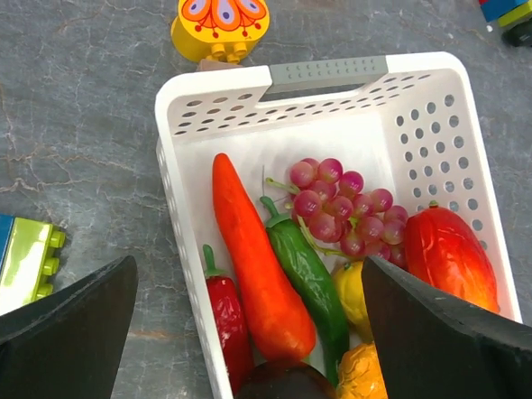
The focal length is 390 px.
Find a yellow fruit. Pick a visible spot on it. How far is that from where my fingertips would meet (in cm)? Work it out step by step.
Where the fingertips would meet: pixel (249, 266), depth ≈ 14.9 cm
Yellow fruit: pixel (347, 277), depth ≈ 28.0 cm
Ahead = object depth - fingertip depth = 28.0 - 14.9 = 13.1 cm
Right of the fingertips ≈ 6.9 cm
Down from the fingertips ≈ 2.4 cm
Total distance = sqrt(ahead^2 + right^2 + down^2) = sqrt(13.1^2 + 6.9^2 + 2.4^2) = 15.0 cm
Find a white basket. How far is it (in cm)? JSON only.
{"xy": [395, 126], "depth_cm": 31.6}
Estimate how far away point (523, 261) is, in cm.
38.4
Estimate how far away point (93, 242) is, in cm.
24.9
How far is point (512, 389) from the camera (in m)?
0.064
